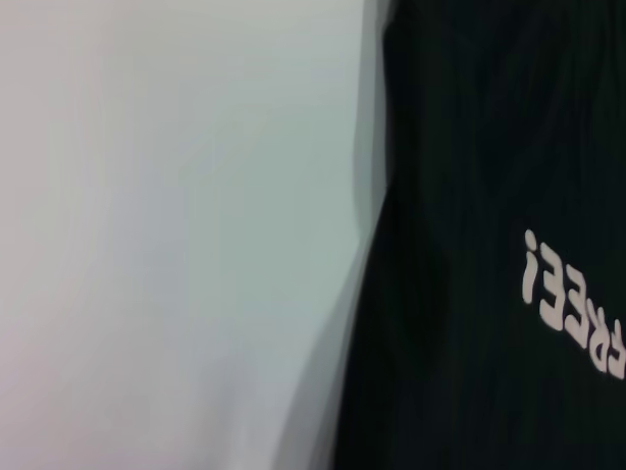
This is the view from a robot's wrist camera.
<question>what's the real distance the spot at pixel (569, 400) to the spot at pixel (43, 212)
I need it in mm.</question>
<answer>334 millimeters.</answer>
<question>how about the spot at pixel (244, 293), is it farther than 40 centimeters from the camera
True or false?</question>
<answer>False.</answer>
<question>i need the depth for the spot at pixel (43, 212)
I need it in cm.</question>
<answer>16.4 centimeters.</answer>
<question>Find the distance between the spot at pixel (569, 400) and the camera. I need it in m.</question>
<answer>0.384 meters.</answer>
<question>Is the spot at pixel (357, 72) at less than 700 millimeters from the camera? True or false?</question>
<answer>True.</answer>
